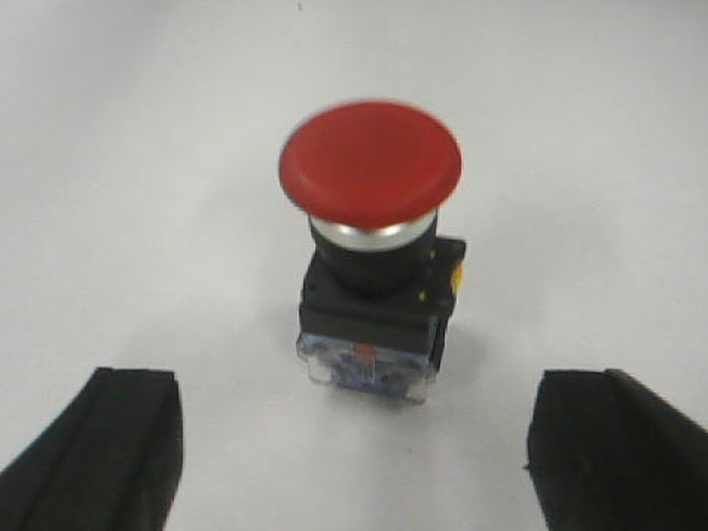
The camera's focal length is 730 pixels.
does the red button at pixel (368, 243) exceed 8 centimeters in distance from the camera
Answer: Yes
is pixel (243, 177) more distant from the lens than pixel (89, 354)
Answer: Yes
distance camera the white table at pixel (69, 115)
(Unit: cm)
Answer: 28.2 centimeters
